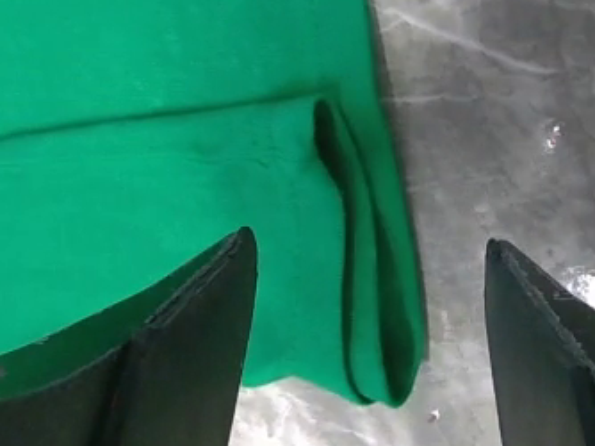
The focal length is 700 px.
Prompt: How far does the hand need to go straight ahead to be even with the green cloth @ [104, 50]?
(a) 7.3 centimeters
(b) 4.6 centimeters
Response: a

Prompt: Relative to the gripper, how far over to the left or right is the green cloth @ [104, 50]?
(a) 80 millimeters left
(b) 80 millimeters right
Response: a

